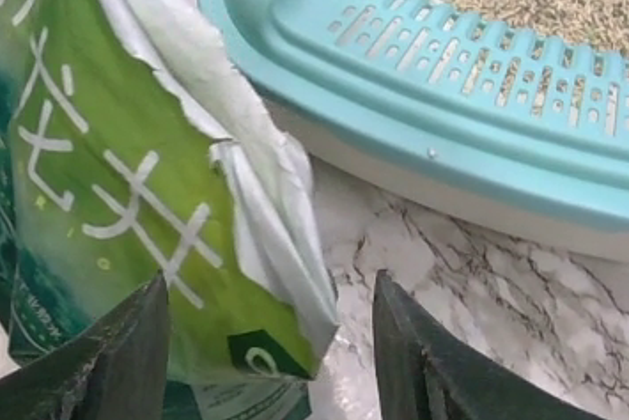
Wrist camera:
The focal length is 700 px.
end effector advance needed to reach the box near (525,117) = 12.6 centimeters.
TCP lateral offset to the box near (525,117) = Right: 9.8 centimeters.
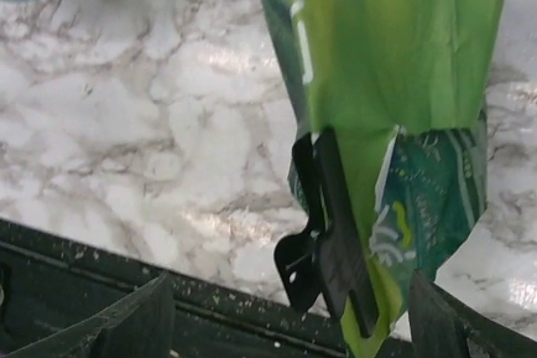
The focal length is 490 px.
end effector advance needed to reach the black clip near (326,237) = 3.5 centimeters.
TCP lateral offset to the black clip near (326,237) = Right: 1.2 centimeters.
